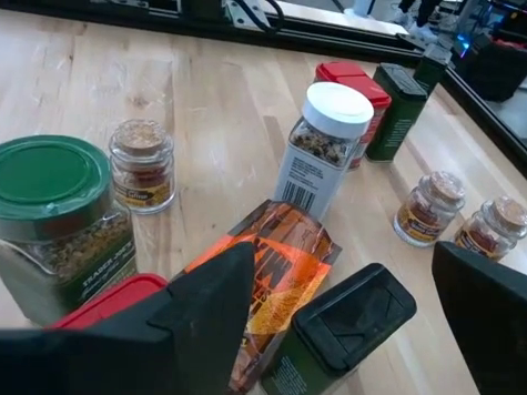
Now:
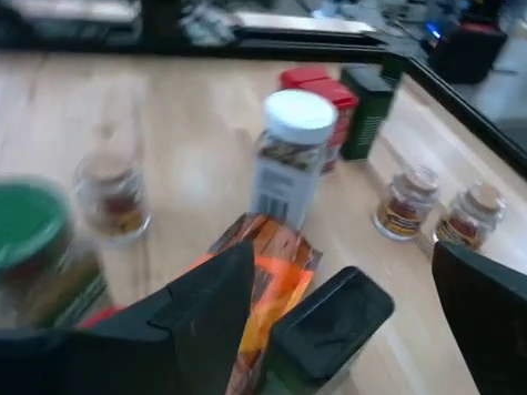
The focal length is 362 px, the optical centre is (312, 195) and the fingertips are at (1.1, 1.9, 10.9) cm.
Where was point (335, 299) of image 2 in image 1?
[359, 293]
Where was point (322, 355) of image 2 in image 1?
[342, 347]
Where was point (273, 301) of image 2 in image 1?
[288, 290]
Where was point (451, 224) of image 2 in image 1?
[470, 235]
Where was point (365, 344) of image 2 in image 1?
[386, 340]
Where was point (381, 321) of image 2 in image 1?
[403, 320]
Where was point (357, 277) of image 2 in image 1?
[383, 275]
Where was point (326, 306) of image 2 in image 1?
[350, 299]
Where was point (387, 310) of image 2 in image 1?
[411, 309]
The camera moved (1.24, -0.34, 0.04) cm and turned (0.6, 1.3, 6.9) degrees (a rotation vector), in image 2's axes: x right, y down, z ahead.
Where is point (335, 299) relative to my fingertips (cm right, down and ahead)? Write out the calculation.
Same point in image 1: (359, 293)
Lens distortion: small
Corrected for the turn = (359, 293) rotated by (-0.6, -1.3, -6.9) degrees = (362, 291)
Shift in x = 362 − 335 = 27 px
Pixels from centre = 362 − 312 = 50 px
Depth = (focal length × move right − pixels from centre × move ahead) ÷ shift = (362 × 1.24 − 50 × 0.04) ÷ 27 = (448.88 − 2) ÷ 27 = 446.88 ÷ 27 = 16.6 cm
Right of the camera = (x − centre x) × depth ÷ focal length = (335 − 312) × 16.6 ÷ 362 = 1.1 cm
Down from the camera = (y − centre y) × depth ÷ focal length = (299 − 195) × 16.6 ÷ 362 = 4.8 cm
From the fingertips = (right, down, depth) − fingertips = (1.1, 4.8, 16.6) − (1.1, 1.9, 10.9) = (0.0, 2.9, 5.7) cm
Is that point where the fingertips would close? no
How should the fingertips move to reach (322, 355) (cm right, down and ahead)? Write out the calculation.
Same point in image 1: (342, 347)
Lens distortion: small
Corrected for the turn = (342, 347) rotated by (-0.6, -1.3, -6.9) degrees = (352, 347)
Shift in x = 352 − 322 = 30 px
Pixels from centre = 352 − 312 = 40 px
Depth = (focal length × move right − pixels from centre × move ahead) ÷ shift = (362 × 1.24 − 40 × 0.04) ÷ 30 = (448.88 − 1.6) ÷ 30 = 447.28 ÷ 30 = 14.9 cm
Right of the camera = (x − centre x) × depth ÷ focal length = (322 − 312) × 14.9 ÷ 362 = 0.4 cm
Down from the camera = (y − centre y) × depth ÷ focal length = (355 − 195) × 14.9 ÷ 362 = 6.6 cm
From the fingertips = (right, down, depth) − fingertips = (0.4, 6.6, 14.9) − (1.1, 1.9, 10.9) = (-0.7, 4.7, 4.0) cm
Is that point where the fingertips would close? no
